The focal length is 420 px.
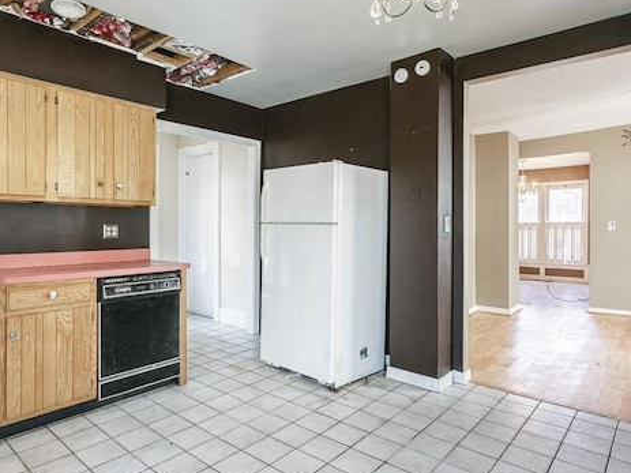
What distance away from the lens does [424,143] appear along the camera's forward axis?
10.9ft

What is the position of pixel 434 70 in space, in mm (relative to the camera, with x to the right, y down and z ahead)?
(893, -1272, 3237)

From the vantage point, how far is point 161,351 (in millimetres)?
2994

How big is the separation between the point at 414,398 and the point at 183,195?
3.99 m

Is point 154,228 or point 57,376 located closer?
point 57,376

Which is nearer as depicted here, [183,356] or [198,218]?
[183,356]

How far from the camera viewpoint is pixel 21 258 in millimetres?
2760

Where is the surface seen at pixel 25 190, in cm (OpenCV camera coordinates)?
(-189, -30, 257)

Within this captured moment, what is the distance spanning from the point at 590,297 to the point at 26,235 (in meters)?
7.13

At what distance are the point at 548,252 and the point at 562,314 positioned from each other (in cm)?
408

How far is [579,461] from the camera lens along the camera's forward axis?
2.36 meters

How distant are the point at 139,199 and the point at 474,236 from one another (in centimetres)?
491

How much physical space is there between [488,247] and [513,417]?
12.3ft

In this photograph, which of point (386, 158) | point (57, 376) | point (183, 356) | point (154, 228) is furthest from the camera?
point (154, 228)

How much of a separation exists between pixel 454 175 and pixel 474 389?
1677 mm

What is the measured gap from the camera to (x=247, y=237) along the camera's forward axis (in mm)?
4808

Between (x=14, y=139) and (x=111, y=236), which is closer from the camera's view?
(x=14, y=139)

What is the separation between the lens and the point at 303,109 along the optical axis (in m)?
4.43

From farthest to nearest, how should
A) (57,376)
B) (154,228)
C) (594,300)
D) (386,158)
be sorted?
(594,300) > (154,228) > (386,158) > (57,376)

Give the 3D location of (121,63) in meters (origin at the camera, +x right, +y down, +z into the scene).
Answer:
(-1.49, -1.33, 3.07)

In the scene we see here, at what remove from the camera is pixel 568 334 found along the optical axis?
16.8ft

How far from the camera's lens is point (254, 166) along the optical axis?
472 centimetres

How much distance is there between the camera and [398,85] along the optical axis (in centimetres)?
344
